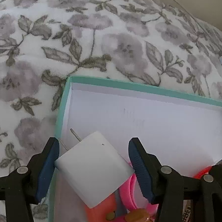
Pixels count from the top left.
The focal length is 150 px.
Input: Work out how far point 0,104 is from the camera's viewpoint.
Output: 14.7 cm.
Input: Can you tell me whether point 174,47 or the teal-rimmed white tray at 61,115 is closer to the camera?
Output: The teal-rimmed white tray at 61,115.
Input: Say which is nearer to the lens: point 131,220 or point 50,44.
Output: Point 131,220.
